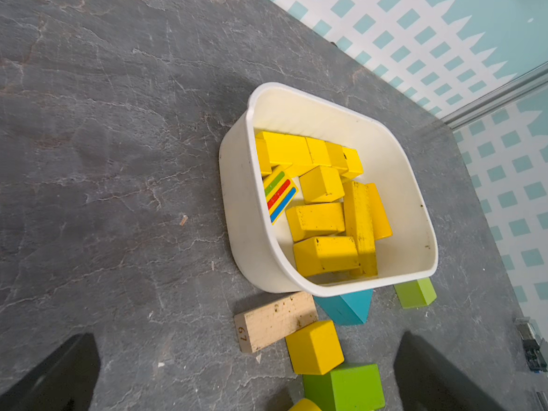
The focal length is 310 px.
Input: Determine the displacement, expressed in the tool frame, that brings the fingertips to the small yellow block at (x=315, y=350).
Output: 5.3 cm to the right, 12.4 cm down, 9.0 cm forward
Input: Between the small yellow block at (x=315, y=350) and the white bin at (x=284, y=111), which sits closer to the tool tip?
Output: small yellow block
